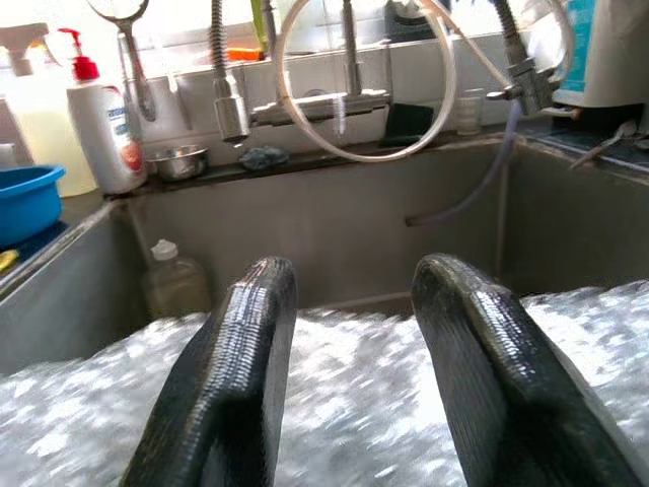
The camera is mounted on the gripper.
Q: In terms of depth, which comes first from the camera: the point at (x=457, y=298) or the point at (x=314, y=31)? Tell me briefly.
A: The point at (x=457, y=298).
Q: Now find how far the point at (x=174, y=126) is from the point at (x=288, y=48). Answer in a sentence.
A: My estimate is 189 millimetres.
Q: depth of the point at (x=204, y=195)
Answer in a sentence.
A: Its depth is about 540 millimetres.
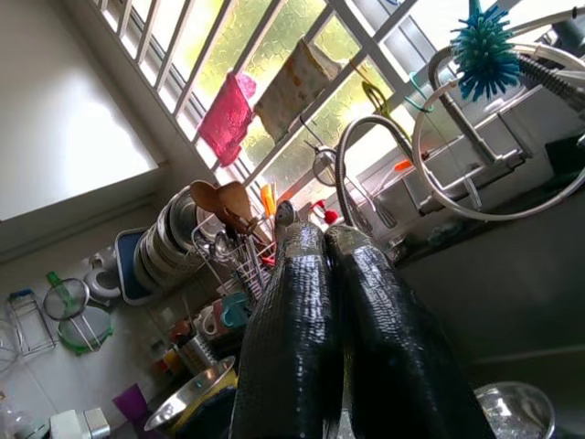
Q: In terms of depth, which comes first from the camera: the point at (x=56, y=93) or the point at (x=343, y=35)? Tell me briefly.
A: The point at (x=343, y=35).
Q: Now find how far the point at (x=145, y=141) is from the point at (x=41, y=179). Answer in a sentence.
A: My estimate is 313 millimetres.
Q: depth of the point at (x=145, y=141)
Answer in a sentence.
A: Its depth is about 1121 millimetres.
